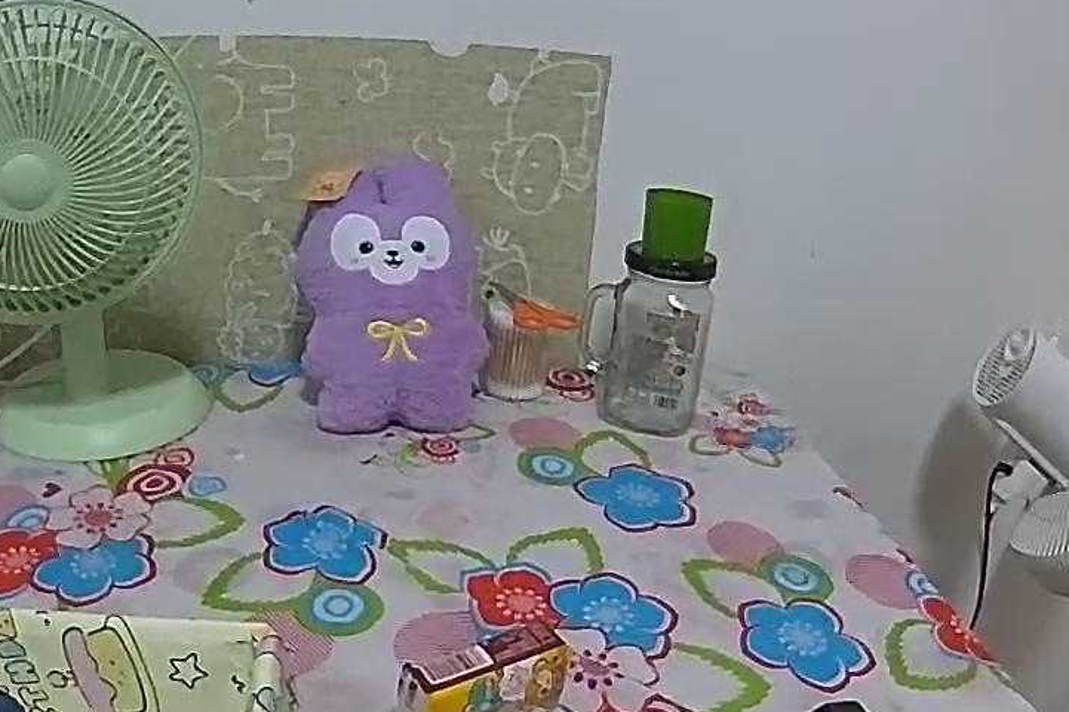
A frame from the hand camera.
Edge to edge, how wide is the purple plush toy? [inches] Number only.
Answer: 4.9
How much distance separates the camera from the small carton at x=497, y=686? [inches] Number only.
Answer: 14.9
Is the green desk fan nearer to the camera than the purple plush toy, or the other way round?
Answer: green desk fan
